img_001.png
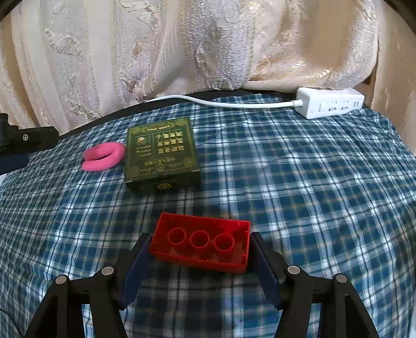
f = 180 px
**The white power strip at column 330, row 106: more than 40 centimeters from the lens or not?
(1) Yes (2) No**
2

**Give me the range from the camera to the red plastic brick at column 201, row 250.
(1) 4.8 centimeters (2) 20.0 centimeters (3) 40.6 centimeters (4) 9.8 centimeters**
4

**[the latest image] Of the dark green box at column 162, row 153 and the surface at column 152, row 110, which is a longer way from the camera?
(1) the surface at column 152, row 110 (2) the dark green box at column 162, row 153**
1

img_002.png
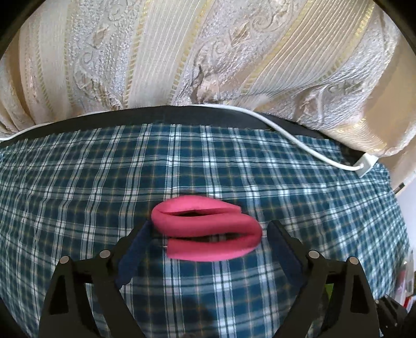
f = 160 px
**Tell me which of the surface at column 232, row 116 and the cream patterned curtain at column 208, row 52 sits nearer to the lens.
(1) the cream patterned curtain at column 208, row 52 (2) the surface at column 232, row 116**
1

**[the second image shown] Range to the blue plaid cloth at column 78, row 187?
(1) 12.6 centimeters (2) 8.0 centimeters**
1

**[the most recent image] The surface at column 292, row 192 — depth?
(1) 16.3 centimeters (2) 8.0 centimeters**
1

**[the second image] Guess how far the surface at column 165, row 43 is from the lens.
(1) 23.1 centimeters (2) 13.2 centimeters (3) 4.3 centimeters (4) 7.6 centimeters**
2

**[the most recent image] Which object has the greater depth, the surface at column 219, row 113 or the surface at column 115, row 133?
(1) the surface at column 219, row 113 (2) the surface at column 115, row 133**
1

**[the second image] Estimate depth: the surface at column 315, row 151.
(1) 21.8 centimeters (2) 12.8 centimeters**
1

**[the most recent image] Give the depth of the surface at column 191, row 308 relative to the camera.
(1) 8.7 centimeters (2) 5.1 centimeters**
1

